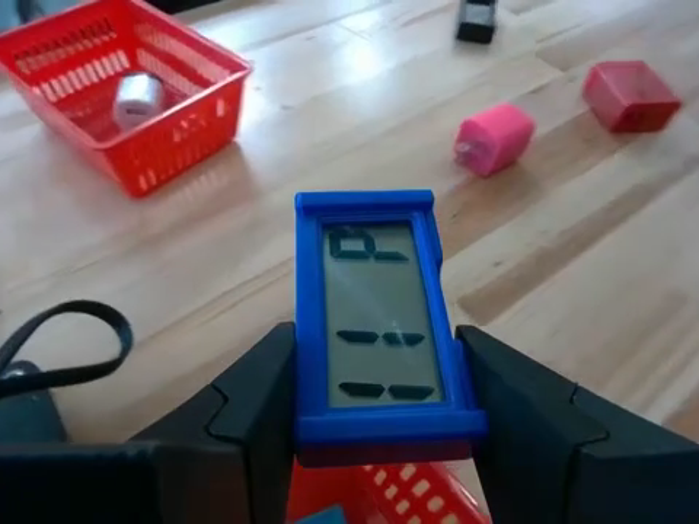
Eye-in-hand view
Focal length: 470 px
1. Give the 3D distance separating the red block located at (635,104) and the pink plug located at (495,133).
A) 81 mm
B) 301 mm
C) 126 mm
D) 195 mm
C
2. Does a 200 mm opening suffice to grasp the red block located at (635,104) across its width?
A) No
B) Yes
B
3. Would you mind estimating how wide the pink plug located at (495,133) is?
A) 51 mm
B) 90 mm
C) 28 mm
A
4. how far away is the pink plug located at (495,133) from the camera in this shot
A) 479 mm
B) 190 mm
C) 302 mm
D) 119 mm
C
